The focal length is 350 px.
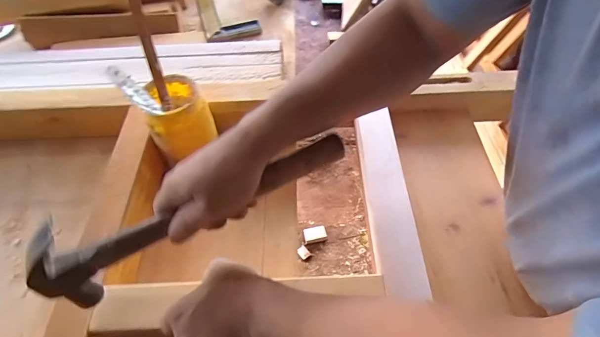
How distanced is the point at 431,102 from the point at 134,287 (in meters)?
0.518

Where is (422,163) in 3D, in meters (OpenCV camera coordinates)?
(0.192, -0.008, 0.544)

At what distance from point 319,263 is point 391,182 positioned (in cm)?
94.7

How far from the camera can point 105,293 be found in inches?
15.72

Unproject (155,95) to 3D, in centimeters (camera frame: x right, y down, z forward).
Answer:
(-22.0, -11.1, 53.0)

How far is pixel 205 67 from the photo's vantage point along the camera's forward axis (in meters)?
0.670

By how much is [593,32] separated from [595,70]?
2.4 centimetres

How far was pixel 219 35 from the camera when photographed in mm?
798

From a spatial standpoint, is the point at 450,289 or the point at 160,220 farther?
the point at 450,289

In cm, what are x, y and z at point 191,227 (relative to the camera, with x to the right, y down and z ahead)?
(-10.6, 5.7, 33.9)

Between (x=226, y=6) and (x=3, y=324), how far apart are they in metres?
0.763

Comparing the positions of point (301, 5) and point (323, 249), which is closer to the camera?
point (323, 249)

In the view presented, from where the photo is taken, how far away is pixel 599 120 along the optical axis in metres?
0.234

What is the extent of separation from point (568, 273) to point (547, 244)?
1.56 inches

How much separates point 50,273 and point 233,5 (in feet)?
2.463

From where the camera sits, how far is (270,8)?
883 millimetres

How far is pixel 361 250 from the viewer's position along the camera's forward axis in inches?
54.75

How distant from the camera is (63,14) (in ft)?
2.378

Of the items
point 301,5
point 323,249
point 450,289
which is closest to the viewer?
point 450,289

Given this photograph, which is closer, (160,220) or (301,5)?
(160,220)

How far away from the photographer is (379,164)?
49.8 cm

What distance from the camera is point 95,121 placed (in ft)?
2.015

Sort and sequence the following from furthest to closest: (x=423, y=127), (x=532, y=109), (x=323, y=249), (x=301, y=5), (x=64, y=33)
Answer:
(x=301, y=5)
(x=323, y=249)
(x=64, y=33)
(x=423, y=127)
(x=532, y=109)
